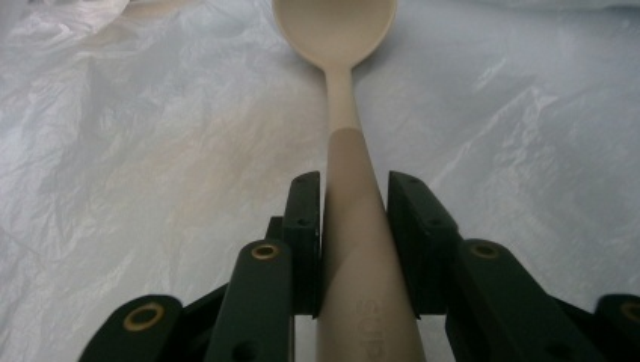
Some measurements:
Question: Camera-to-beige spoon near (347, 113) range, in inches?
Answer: 7.1 inches

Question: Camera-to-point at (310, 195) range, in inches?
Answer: 3.7 inches

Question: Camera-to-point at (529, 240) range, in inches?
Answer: 5.8 inches

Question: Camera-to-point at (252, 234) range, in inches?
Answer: 6.3 inches

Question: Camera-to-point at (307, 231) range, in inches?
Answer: 3.0 inches

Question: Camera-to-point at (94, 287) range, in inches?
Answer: 5.9 inches

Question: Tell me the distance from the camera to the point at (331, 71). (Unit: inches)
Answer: 8.7 inches

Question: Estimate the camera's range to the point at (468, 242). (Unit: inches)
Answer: 2.9 inches

